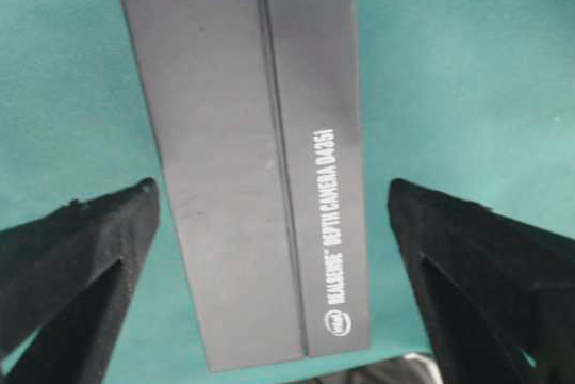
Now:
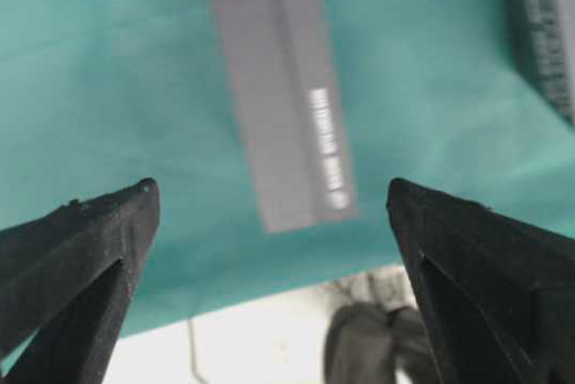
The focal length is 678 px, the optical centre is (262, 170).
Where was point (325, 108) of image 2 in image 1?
[330, 165]
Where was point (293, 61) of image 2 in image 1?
[273, 70]
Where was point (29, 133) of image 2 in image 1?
out of view
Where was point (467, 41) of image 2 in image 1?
[559, 32]
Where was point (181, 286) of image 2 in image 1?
hidden
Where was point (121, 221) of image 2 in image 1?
on the gripper
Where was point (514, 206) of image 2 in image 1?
out of view
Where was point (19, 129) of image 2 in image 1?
out of view
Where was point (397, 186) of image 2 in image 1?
on the gripper
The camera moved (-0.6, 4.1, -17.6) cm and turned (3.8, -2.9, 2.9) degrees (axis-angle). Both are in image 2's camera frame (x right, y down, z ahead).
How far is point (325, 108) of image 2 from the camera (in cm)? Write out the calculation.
Same point in image 1: (330, 165)
Lens distortion: small
Corrected for the turn = (330, 165) rotated by (-3.8, 2.9, -2.9) degrees = (366, 206)
Parallax in y = 206 - 108 = 98 px
Pixels from centre = 206 - 170 = 36 px
Depth = (focal length · move down - pixels from centre · move ahead) / parallax = (678 · 4.1 - 36 · (-17.6)) / 98 = (2779.8 - (-633.6)) / 98 = 3413.4 / 98 = 34.8 cm
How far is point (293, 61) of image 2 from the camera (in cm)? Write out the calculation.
Same point in image 1: (273, 70)
Lens distortion: small
Corrected for the turn = (273, 70) rotated by (-3.8, 2.9, -2.9) degrees = (303, 114)
Parallax in y = 114 - 61 = 53 px
Pixels from centre = 114 - 170 = -56 px
Depth = (focal length · move down - pixels from centre · move ahead) / parallax = (678 · 4.1 - (-56) · (-17.6)) / 53 = (2779.8 - 985.6) / 53 = 1794.2 / 53 = 33.9 cm
